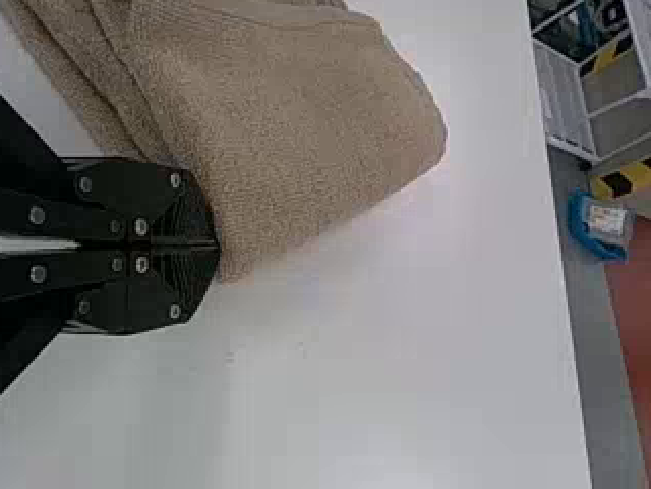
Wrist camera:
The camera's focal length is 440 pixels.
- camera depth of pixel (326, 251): 27.0 centimetres.
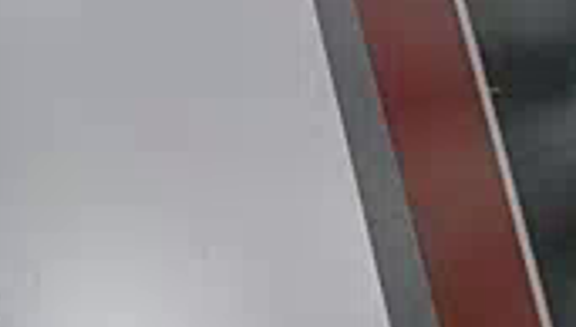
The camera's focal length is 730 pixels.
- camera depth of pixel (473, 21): 315.1 centimetres.
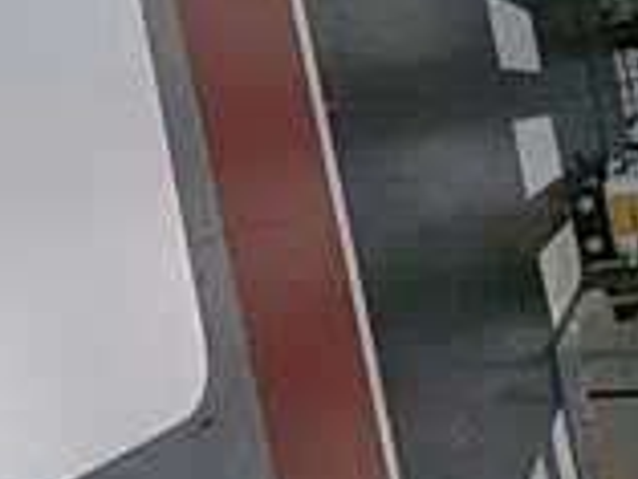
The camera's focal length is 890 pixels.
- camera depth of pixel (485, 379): 487.4 centimetres.
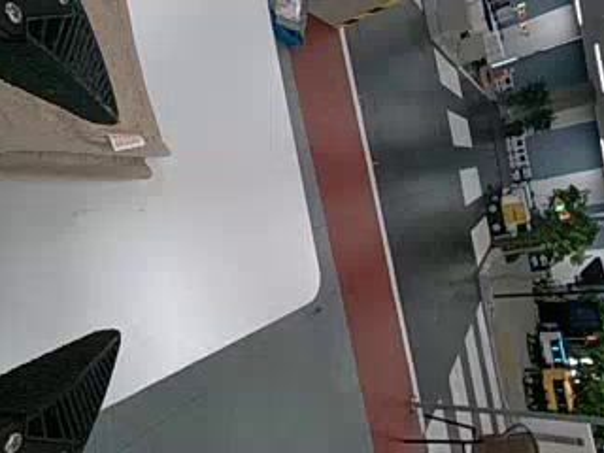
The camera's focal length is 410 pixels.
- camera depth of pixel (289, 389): 183.7 centimetres.
